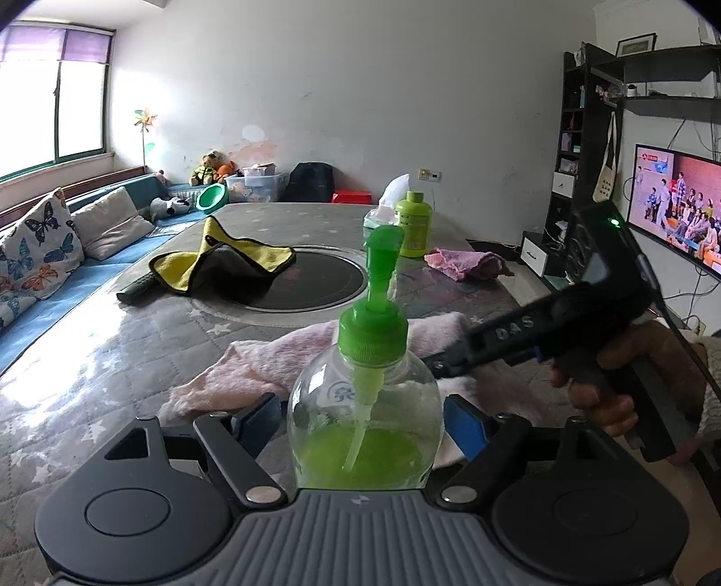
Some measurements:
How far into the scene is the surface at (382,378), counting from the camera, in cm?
11.9

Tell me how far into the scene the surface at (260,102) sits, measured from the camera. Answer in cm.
224.5

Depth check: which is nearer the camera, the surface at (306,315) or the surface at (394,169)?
surface at (306,315)

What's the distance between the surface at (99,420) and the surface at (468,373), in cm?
32.1

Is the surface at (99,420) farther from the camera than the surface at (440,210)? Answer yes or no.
No

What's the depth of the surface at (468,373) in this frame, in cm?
21.2

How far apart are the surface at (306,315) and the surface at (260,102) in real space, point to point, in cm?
264.2

